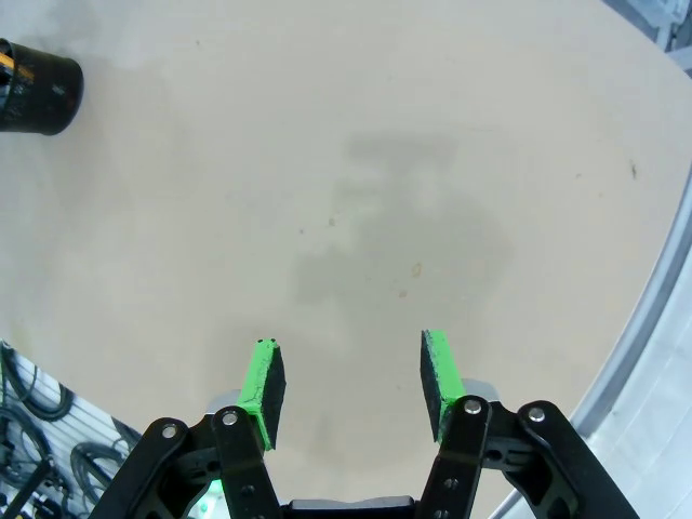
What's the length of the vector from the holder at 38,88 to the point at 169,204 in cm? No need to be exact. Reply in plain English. I'd say 16 centimeters.
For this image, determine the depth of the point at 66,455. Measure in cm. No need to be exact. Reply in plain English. The point at 66,455 sits about 55 centimeters away.
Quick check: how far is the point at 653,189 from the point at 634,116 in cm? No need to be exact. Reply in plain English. Around 7 centimeters.
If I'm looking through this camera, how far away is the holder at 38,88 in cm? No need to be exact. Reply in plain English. The camera is 23 centimeters from the holder at 38,88.
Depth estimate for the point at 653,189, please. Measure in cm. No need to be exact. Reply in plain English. 29 centimeters or so.
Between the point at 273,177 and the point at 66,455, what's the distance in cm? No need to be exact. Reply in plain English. 68 centimeters or so.
